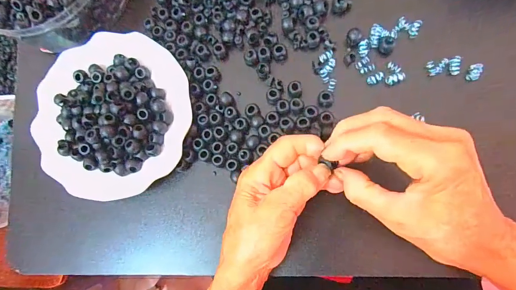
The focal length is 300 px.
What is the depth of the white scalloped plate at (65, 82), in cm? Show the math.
Edges: (107, 31), (107, 202)
Actual size ≈ 18.2 cm
Apparent size = 202 - 31 = 171 px
Distance from the camera = focal length × actual size / apparent size = 300 × 18.2 / 171 = 31.9 cm
